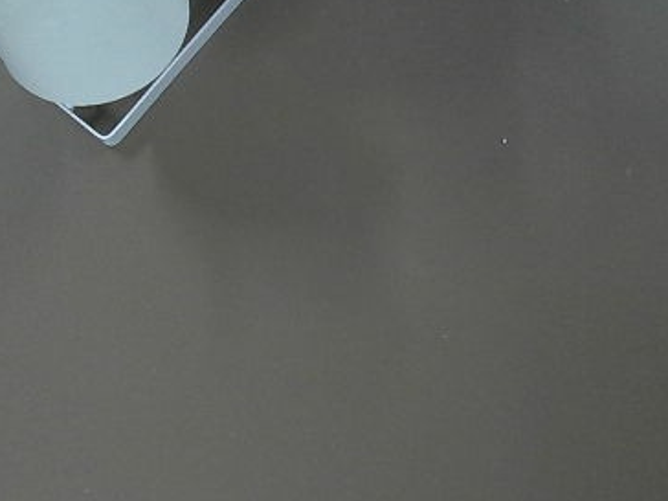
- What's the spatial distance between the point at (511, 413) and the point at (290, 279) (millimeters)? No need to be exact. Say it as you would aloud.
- one hundred eighteen millimetres
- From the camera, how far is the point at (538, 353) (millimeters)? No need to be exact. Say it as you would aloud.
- four hundred one millimetres
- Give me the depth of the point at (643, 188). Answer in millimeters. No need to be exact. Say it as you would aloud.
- four hundred twelve millimetres
